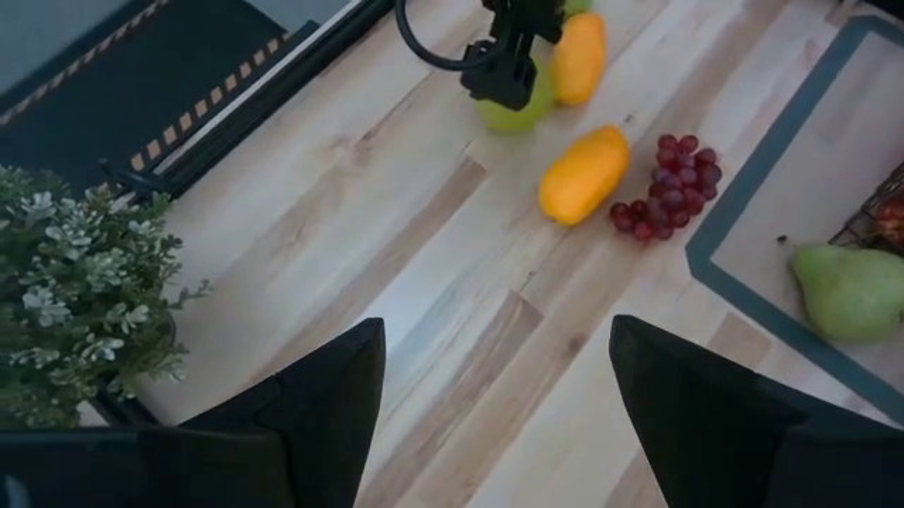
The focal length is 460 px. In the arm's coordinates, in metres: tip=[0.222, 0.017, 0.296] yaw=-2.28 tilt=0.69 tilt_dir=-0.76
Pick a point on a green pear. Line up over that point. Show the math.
Green pear: pixel (852, 280)
Spot straight below the gripper: (455, 399)
Error right in the image ≈ 0.318 m
Error up in the image ≈ 0.087 m
Image right, in the arm's axes = (cos(yaw), sin(yaw)) = (cos(-2.28), sin(-2.28)) = (-0.651, -0.759)
Image up, in the arm's axes = (-sin(yaw), cos(yaw)) = (0.759, -0.651)
Move = error right · image right + error up · image up = 0.318 · (-0.651, -0.759) + 0.087 · (0.759, -0.651) = (-0.141, -0.298) m
Target = tip + move = (0.222, 0.017) + (-0.141, -0.298) = (0.081, -0.281) m
Distance to move = √((-0.141)² + (-0.298)²) = 0.330 m
Lined up to begin with (within 0.02 m)? 0.330 ≥ 0.02, so no
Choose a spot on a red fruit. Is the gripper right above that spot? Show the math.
Red fruit: pixel (667, 143)
Spot straight below the gripper: (455, 399)
Error right in the image ≈ 0.207 m
Error up in the image ≈ 0.237 m
Image right, in the arm's axes = (cos(yaw), sin(yaw)) = (cos(-2.28), sin(-2.28)) = (-0.651, -0.759)
Image up, in the arm's axes = (-sin(yaw), cos(yaw)) = (0.759, -0.651)
Move = error right · image right + error up · image up = 0.207 · (-0.651, -0.759) + 0.237 · (0.759, -0.651) = (0.045, -0.311) m
Target = tip + move = (0.222, 0.017) + (0.045, -0.311) = (0.267, -0.294) m
Distance to move = √(0.045² + (-0.311)²) = 0.314 m
Lined up (within 0.02 m)? 0.314 ≥ 0.02, so no
